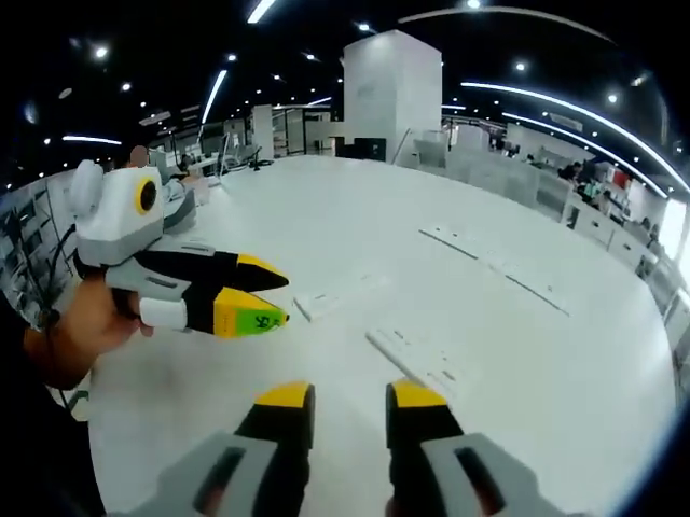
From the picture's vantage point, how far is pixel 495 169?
0.794 metres

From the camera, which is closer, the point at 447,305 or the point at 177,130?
the point at 447,305

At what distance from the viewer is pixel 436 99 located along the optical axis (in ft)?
7.678

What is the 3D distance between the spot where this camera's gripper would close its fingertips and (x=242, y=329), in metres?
0.083

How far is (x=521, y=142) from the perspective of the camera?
12.876 ft

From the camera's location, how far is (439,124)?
2.628m

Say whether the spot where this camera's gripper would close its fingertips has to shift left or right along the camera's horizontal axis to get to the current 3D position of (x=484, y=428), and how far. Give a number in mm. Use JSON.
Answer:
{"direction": "right", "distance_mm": 96}

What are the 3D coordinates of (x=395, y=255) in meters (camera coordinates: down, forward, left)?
(-0.027, 0.332, -0.071)

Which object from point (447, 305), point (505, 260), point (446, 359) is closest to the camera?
point (446, 359)

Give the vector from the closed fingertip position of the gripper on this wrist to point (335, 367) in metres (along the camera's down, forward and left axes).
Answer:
(0.025, 0.055, 0.021)

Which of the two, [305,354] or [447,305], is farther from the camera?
[447,305]

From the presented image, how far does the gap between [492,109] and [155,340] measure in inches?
281.11

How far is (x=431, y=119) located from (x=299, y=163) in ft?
7.986

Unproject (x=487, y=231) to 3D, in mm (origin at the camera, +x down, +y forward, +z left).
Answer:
(-94, 424, -306)

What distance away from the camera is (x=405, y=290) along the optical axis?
10.49 inches

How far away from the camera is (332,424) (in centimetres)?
13.9

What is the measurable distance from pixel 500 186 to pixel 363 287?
37.34 inches

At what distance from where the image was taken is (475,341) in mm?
196

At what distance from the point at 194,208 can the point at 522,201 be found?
1.190 metres

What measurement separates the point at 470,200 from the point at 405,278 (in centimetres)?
51.9

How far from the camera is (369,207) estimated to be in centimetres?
51.6

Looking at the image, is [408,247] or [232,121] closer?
[408,247]

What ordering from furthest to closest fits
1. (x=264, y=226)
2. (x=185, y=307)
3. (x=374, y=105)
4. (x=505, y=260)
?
(x=374, y=105), (x=264, y=226), (x=505, y=260), (x=185, y=307)

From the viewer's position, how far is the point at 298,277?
0.290 m

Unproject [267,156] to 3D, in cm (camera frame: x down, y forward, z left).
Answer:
(-381.6, 638.9, 257.9)

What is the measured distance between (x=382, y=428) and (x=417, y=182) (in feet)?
2.743

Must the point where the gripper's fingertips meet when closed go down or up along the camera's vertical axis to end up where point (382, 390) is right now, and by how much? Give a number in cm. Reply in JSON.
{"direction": "down", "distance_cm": 3.8}
